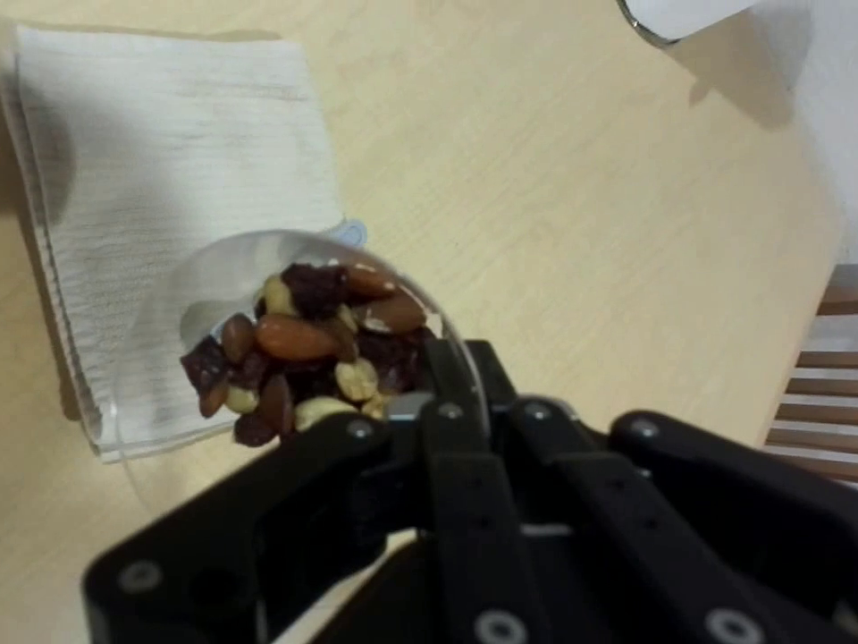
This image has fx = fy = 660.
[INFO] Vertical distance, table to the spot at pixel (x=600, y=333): 0.0 cm.
